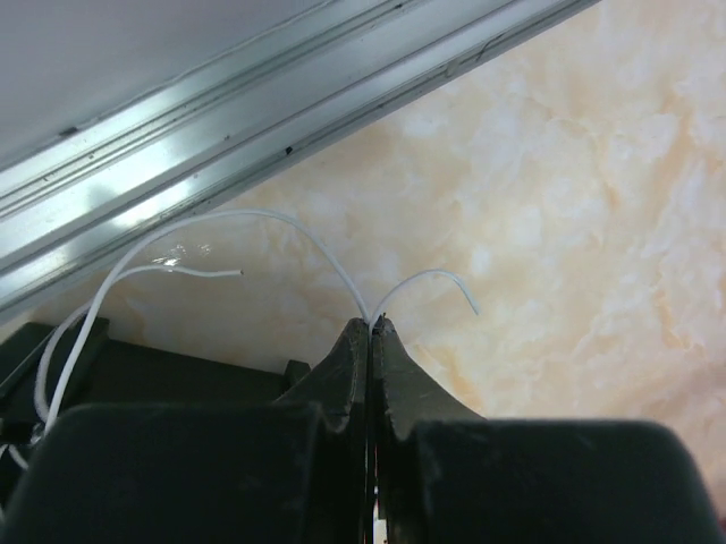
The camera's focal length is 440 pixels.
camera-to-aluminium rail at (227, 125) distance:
7.9 inches
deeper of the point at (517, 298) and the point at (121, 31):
the point at (517, 298)
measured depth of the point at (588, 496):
1.2 inches
